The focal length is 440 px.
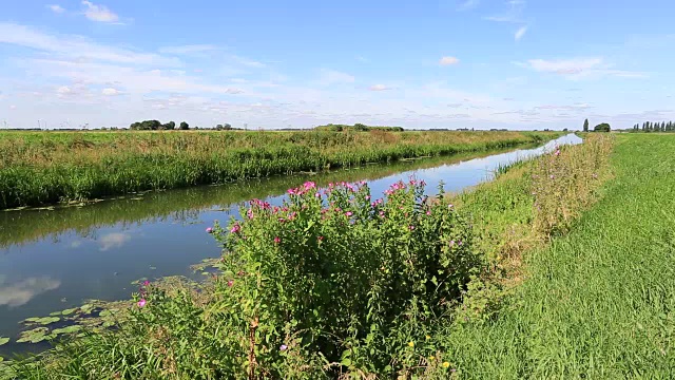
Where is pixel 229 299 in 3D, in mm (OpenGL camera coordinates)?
(-814, -822, -3293)

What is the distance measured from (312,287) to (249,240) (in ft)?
1.95

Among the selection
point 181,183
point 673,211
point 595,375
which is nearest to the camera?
point 595,375

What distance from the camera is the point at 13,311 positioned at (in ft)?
18.8

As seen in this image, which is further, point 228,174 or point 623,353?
point 228,174

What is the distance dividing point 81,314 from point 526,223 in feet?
23.8

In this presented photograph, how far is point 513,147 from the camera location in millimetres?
61250

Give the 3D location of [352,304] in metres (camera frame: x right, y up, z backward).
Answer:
(0.13, -0.98, -3.76)

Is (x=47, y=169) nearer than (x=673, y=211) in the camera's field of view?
No

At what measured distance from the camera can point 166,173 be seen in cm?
1700

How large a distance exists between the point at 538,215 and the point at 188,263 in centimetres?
596

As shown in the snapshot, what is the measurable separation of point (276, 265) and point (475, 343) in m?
1.76

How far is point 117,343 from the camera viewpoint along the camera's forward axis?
3906 mm

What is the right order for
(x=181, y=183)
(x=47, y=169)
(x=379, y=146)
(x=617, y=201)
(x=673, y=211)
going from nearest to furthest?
(x=673, y=211) → (x=617, y=201) → (x=47, y=169) → (x=181, y=183) → (x=379, y=146)

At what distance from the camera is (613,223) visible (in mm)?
6773

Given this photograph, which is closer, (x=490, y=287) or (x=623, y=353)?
(x=623, y=353)

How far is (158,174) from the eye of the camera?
16.8 m

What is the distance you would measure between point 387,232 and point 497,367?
153cm

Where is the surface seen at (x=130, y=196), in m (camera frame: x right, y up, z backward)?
(-7.07, -0.23, -14.92)

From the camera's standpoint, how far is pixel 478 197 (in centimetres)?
1155

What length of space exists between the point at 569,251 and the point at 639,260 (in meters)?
0.85

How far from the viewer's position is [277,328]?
3279mm

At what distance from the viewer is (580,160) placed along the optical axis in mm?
13102
